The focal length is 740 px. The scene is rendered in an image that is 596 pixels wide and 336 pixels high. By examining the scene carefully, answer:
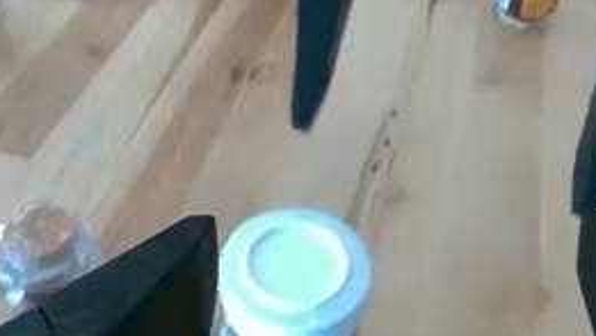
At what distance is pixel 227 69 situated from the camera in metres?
0.457

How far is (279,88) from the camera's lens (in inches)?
17.55

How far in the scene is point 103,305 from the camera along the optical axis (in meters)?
0.078

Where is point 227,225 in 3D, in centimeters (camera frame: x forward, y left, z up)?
(36.9, 3.5, -2.8)

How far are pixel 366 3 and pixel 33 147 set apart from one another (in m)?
0.247

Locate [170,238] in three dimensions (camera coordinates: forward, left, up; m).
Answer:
(0.098, 0.017, -0.009)

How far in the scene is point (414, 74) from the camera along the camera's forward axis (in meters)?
0.463

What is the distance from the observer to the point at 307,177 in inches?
15.54

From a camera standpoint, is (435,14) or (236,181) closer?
(236,181)

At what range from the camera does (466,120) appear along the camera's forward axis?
1.419ft

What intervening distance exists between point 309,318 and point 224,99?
0.814 ft

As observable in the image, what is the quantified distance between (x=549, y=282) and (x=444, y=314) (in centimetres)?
5.7

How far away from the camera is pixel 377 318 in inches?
13.16

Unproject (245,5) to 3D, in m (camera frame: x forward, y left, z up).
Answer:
(0.508, 0.036, 0.113)

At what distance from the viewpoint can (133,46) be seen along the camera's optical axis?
1.541 ft

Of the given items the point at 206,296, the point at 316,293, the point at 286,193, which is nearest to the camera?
the point at 206,296

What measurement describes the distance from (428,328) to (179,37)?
0.253m

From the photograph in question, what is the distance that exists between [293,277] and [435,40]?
1.023 ft

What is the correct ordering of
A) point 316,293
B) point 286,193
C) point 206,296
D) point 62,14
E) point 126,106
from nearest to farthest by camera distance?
point 206,296 → point 316,293 → point 286,193 → point 126,106 → point 62,14

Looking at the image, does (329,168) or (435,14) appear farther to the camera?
(435,14)

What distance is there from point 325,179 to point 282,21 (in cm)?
14.9

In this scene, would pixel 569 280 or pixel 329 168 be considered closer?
pixel 569 280

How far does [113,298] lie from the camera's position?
7.9 cm
